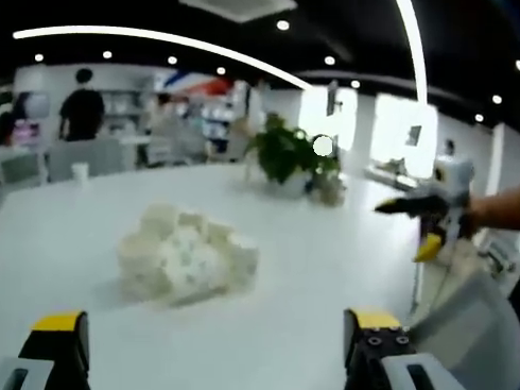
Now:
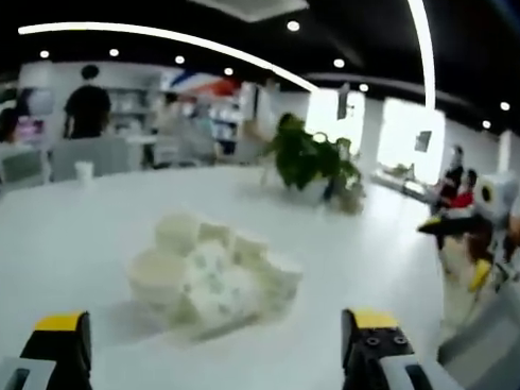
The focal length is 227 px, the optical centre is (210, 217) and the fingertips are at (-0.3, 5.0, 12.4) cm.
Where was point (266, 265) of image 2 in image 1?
[232, 245]
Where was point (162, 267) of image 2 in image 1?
[145, 246]
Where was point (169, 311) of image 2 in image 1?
[148, 282]
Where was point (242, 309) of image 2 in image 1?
[208, 281]
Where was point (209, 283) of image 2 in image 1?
[181, 258]
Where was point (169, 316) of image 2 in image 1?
[149, 286]
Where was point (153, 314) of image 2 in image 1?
[136, 285]
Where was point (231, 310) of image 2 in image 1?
[197, 280]
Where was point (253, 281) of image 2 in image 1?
[218, 256]
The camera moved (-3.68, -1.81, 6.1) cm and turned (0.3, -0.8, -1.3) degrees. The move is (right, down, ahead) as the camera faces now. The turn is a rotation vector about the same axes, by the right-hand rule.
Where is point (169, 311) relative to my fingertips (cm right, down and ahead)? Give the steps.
Same point in image 1: (148, 282)
Lens distortion: too large to triangulate
Depth ≈ 24.5 cm
Right of the camera ≈ -4.8 cm
Down from the camera ≈ 11.0 cm
From the fingertips = (right, down, depth) - fingertips = (-4.8, 11.0, 24.5) - (-0.3, 5.0, 12.4) = (-4.5, 6.0, 12.1) cm
If I closed now, would that point be between the fingertips? no
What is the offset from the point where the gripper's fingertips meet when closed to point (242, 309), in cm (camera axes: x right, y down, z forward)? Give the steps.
Same point in image 1: (208, 281)
Lens distortion: too large to triangulate
Depth ≈ 24.7 cm
Right of the camera ≈ 3.7 cm
Down from the camera ≈ 10.8 cm
From the fingertips = (right, down, depth) - fingertips = (3.7, 10.8, 24.7) - (-0.3, 5.0, 12.4) = (4.0, 5.8, 12.3) cm
If I closed now, would that point be between the fingertips? no
